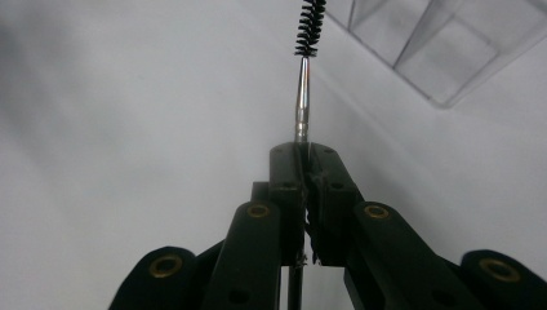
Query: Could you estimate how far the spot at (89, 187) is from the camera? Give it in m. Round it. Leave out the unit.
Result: 0.20
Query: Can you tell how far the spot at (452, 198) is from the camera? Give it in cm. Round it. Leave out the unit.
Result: 17
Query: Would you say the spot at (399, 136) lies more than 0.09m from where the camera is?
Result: Yes
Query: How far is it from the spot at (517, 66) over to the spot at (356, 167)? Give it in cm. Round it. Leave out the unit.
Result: 12
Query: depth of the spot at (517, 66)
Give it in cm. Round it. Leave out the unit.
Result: 18
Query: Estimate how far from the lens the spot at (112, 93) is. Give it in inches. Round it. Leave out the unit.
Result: 8
